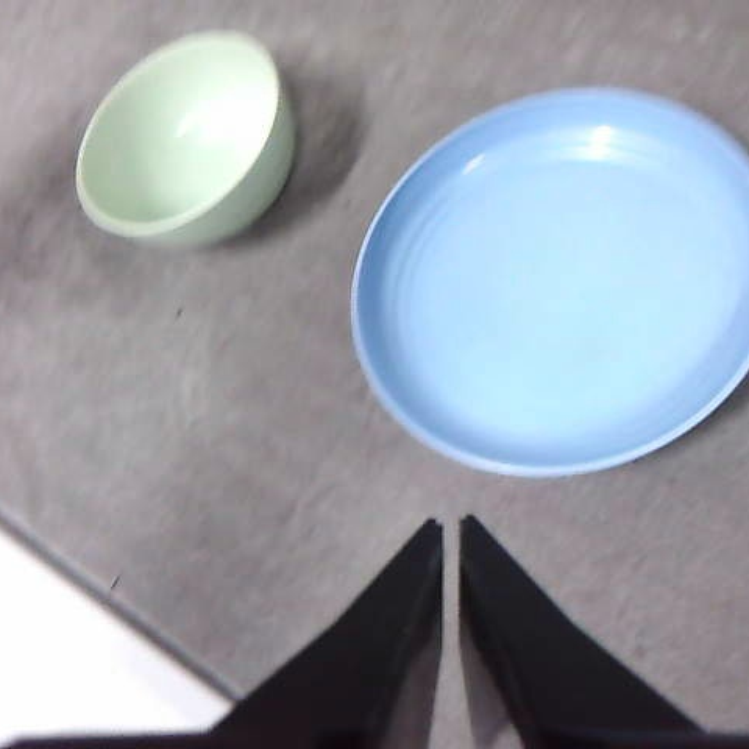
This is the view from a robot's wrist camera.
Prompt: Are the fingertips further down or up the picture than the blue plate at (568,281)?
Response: In the picture, the fingertips appear further down.

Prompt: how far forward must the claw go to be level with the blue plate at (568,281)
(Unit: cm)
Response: Close to 23.7 cm.

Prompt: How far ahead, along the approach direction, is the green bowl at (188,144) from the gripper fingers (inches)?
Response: Around 15.0 in forward.

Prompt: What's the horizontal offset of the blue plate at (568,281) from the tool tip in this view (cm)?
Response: About 5.9 cm right, I think.

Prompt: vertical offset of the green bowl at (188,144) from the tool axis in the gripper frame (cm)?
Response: Shift 4.4 cm up.

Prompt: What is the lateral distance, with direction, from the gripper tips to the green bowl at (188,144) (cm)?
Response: Close to 17.0 cm left.

